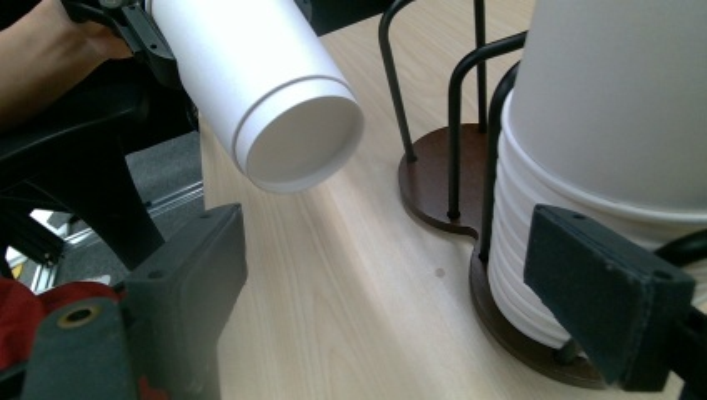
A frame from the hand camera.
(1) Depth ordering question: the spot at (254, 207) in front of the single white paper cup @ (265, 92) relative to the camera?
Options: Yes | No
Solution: No
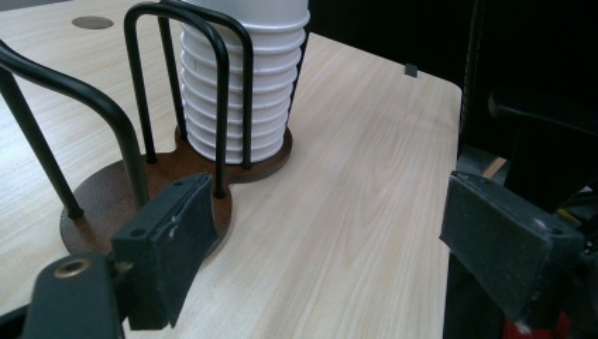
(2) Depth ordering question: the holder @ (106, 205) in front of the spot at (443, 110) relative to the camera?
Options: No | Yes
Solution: Yes
